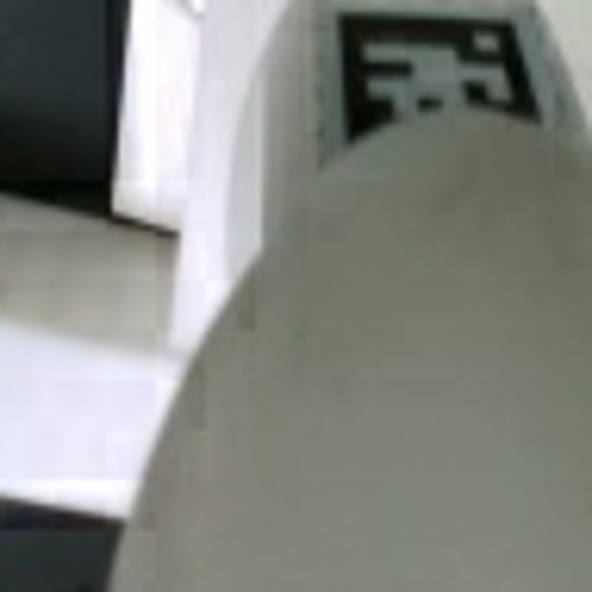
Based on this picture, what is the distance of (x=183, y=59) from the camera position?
184 mm

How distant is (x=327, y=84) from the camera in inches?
3.72

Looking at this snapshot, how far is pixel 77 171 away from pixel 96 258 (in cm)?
2.0

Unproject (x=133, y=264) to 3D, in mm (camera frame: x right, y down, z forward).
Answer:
(-30, -3, 188)

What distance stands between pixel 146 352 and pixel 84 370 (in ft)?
0.035

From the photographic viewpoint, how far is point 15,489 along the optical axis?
183 mm

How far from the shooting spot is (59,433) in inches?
7.11

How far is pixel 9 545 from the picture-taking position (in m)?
0.226

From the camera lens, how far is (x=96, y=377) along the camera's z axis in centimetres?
17.8

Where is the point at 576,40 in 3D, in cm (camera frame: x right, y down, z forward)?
(3.9, -2.0, 13.3)

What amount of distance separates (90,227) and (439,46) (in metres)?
0.108

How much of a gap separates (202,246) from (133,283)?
0.049 m

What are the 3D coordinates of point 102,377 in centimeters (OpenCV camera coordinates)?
(-3.3, 0.8, 17.8)

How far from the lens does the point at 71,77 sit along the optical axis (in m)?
0.199

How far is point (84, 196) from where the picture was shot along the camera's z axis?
20.6 cm

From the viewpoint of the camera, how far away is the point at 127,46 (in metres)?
0.197

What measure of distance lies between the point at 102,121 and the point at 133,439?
4.1cm
